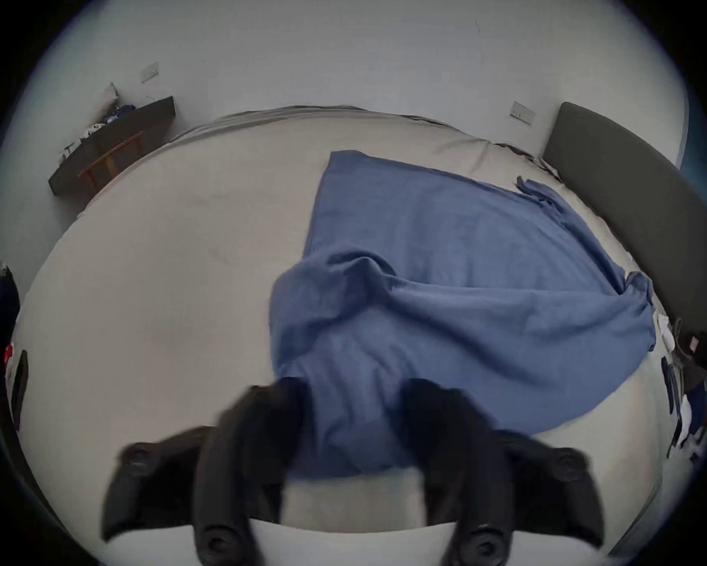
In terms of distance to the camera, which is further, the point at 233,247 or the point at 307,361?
the point at 233,247

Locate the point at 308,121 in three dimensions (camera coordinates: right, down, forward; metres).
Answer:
(-0.150, -0.534, 0.583)

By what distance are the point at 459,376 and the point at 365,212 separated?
0.187 m

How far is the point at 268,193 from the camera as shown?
0.820ft

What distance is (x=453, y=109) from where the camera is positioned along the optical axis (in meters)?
0.826

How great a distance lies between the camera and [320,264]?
0.547ft

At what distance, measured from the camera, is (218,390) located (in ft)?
0.350

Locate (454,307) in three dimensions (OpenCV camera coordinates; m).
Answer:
(0.080, 0.019, 0.161)

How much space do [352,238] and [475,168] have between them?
423 millimetres

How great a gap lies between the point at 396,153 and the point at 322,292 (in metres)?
0.382

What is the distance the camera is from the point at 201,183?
0.902ft

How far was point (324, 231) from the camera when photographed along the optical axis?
0.206m

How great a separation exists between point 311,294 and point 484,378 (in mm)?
155

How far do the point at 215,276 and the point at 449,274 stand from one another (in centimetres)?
20.4

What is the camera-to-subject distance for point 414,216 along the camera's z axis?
238mm

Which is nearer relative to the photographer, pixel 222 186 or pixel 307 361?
pixel 307 361

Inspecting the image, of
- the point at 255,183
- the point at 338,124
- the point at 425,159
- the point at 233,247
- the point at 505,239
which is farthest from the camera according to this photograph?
the point at 338,124

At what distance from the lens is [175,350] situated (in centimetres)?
11.7

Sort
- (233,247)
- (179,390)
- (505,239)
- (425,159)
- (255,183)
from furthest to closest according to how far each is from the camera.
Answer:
(425,159), (255,183), (505,239), (233,247), (179,390)

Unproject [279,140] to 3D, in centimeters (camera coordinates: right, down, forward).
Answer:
(-17.2, -33.1, 41.9)

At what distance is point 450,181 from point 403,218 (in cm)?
18.3

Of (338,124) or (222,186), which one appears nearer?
(222,186)

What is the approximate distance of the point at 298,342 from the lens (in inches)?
5.40
